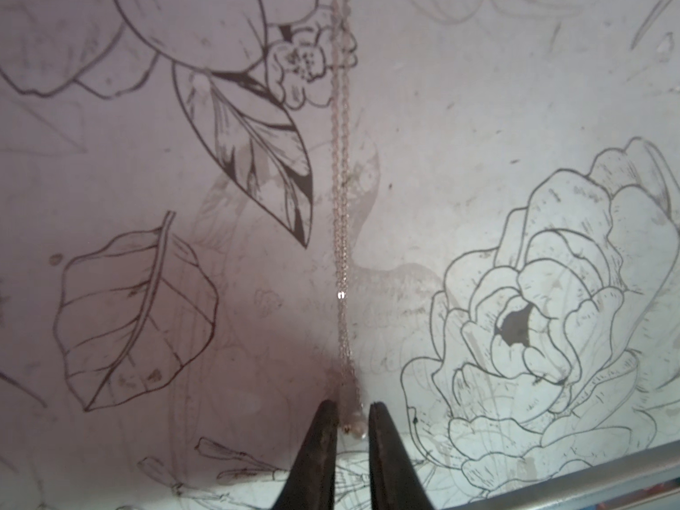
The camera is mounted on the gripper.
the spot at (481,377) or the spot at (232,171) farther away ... The spot at (481,377).
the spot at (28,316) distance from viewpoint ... 83 millimeters.
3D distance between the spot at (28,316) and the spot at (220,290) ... 48 millimeters.
